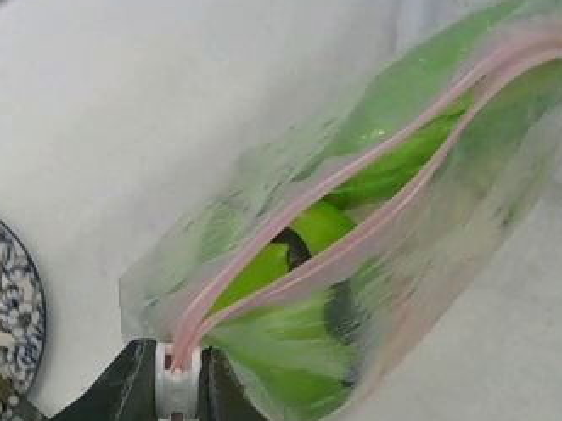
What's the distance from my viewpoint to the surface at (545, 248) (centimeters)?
55.4 centimeters
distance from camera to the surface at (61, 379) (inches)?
18.5 inches
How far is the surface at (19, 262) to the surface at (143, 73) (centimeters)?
19.4 centimeters
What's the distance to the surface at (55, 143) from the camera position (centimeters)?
53.7 centimeters
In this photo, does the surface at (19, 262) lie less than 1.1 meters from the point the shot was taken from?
yes
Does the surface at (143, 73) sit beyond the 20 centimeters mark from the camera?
yes
